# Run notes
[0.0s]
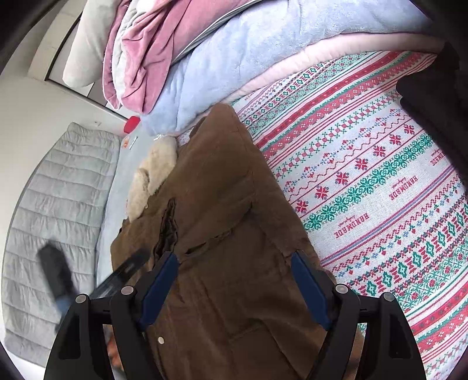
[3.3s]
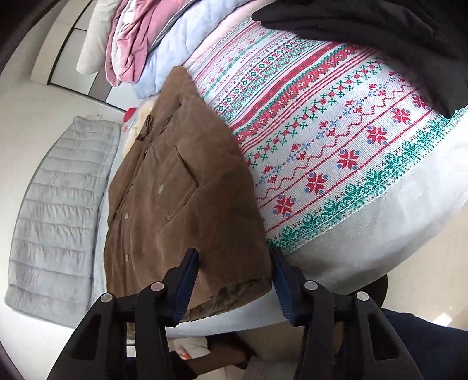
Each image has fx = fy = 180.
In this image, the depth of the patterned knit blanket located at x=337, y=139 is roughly 104 mm.
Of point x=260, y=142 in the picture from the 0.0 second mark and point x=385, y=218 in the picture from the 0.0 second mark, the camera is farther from point x=260, y=142 in the picture from the 0.0 second mark.
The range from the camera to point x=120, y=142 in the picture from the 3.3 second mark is 1265 mm.
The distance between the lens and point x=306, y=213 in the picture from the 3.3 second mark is 111 mm.
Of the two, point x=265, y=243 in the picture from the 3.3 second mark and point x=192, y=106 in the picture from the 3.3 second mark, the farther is point x=192, y=106 in the picture from the 3.3 second mark.
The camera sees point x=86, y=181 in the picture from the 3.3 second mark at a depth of 896 mm.
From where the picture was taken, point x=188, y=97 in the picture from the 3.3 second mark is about 286 mm away.
